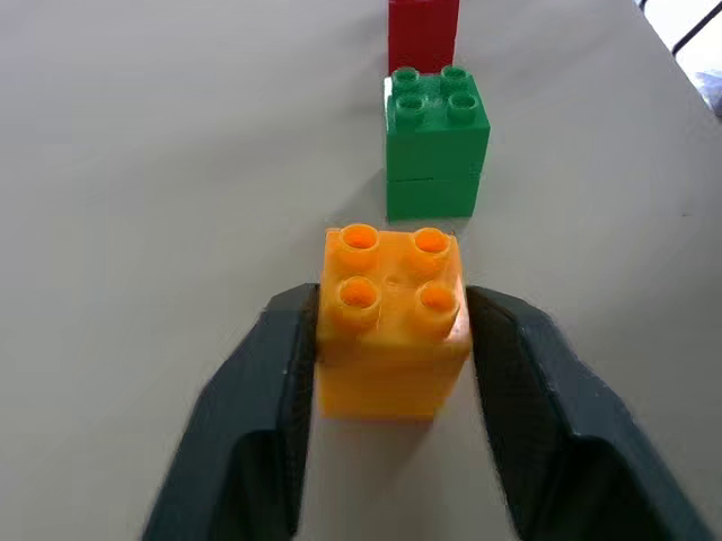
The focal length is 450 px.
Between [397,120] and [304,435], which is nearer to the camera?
[304,435]

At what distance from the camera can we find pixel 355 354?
0.09 meters

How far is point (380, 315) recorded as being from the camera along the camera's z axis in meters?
0.09

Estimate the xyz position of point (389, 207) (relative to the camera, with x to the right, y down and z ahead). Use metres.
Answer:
(0.010, -0.023, 0.159)

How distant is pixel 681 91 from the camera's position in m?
0.20

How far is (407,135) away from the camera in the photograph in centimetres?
13.6

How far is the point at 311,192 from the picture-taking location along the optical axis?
17.6 cm

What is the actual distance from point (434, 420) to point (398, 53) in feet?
0.55

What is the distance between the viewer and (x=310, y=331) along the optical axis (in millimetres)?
87

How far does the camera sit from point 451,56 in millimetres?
201

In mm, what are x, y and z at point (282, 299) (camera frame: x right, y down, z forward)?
(-16, 6, 92)

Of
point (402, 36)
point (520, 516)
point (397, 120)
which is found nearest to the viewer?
point (520, 516)

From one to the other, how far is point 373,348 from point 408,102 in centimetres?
8.6

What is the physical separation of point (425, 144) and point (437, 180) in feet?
0.05

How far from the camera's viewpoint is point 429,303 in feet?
0.30

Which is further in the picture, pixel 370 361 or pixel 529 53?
pixel 529 53

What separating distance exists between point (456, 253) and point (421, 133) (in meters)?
0.05

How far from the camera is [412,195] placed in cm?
15.4

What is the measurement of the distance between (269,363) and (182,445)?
1.6cm

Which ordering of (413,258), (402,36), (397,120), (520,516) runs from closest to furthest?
(520,516)
(413,258)
(397,120)
(402,36)

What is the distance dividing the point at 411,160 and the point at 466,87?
30 mm

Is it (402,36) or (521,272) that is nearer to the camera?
(521,272)

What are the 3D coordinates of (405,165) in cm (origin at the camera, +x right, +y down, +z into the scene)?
(1.4, -3.5, 14.5)
